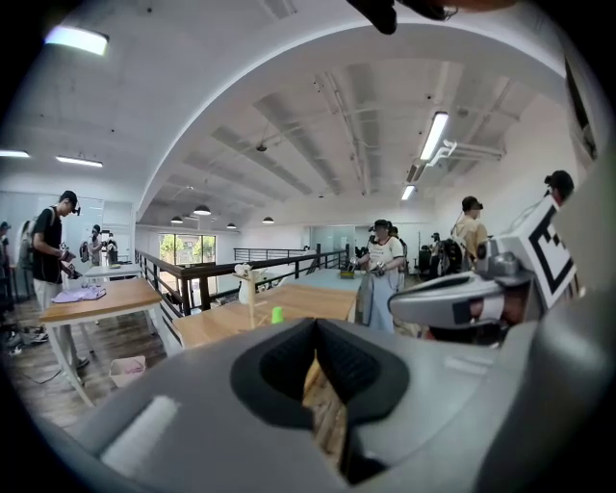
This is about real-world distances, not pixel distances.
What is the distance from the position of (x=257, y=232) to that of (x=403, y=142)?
662.8cm

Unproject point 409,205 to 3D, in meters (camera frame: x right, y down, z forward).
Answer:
(3.947, -1.598, 5.125)

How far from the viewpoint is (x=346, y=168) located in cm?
425.8

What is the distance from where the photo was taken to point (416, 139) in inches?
90.25

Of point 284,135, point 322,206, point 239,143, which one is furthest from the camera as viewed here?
point 322,206

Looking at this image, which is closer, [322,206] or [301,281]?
[301,281]

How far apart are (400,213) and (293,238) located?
4705mm

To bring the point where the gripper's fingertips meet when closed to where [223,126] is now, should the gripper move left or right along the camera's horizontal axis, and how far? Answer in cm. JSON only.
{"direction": "left", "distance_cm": 196.5}

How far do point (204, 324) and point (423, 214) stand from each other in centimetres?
681.9

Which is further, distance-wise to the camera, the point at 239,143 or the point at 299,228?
the point at 299,228

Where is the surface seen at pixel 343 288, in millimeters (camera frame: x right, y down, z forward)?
(322, 444, 1437)

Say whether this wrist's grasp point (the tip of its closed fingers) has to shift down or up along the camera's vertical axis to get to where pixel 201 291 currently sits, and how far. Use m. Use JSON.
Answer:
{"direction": "down", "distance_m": 0.292}

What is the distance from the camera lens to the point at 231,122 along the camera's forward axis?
234.4 centimetres

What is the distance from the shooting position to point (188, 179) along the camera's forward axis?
3.98m

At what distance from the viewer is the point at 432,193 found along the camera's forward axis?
14.865 feet

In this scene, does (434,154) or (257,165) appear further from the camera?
(257,165)

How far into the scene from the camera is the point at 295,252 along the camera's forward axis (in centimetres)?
645.8

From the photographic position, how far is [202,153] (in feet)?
10.14

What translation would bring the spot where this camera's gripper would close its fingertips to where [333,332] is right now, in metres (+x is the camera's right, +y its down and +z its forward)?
(0.006, 0.004, -0.024)

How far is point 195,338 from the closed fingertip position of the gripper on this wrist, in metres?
0.76

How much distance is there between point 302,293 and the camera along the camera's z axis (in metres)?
1.28

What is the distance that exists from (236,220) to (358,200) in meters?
6.18

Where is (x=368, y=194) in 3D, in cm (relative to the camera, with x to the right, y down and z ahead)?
(236.9, -210.7, 570.4)

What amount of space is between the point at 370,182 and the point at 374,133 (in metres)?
2.29

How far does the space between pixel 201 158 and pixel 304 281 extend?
4648mm

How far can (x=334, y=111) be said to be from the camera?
1.93m

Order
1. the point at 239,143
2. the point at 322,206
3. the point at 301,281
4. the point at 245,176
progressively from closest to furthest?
the point at 301,281
the point at 239,143
the point at 245,176
the point at 322,206
